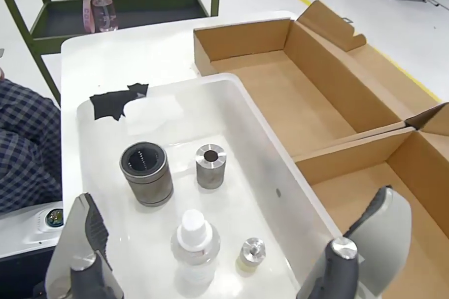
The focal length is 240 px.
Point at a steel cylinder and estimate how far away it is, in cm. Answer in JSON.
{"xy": [210, 166], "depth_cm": 28.2}
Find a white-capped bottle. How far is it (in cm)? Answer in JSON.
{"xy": [194, 250], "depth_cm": 18.5}
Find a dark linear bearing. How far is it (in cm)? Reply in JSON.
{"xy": [147, 173], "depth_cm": 25.0}
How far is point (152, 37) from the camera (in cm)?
53.3
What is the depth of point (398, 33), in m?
2.09
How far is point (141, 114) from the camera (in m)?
0.30
